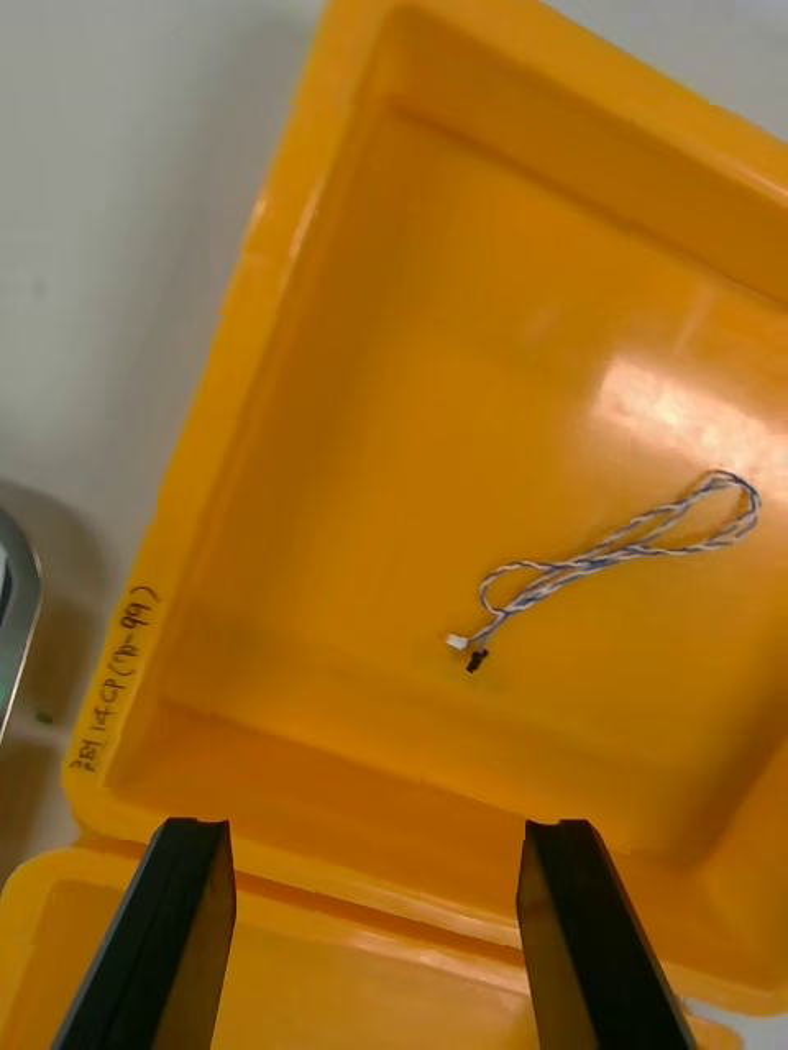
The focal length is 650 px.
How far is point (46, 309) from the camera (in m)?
0.252
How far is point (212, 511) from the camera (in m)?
0.223
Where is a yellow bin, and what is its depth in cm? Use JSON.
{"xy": [458, 292], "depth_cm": 25.7}
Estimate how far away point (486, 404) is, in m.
0.271
